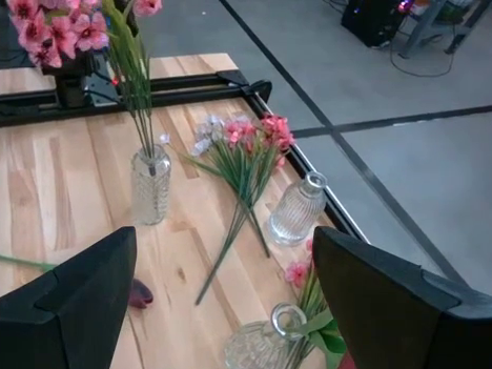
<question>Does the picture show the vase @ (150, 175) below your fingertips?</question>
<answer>No.</answer>
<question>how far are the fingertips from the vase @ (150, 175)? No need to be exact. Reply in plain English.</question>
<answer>Measured at the fingertips, my distance to the vase @ (150, 175) is 36 cm.</answer>
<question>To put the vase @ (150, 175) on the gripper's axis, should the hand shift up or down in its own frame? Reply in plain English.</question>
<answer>To aim directly at the vase @ (150, 175), the end effector must shift, in its own frame, down.</answer>
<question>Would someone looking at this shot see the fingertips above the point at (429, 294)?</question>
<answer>Yes.</answer>
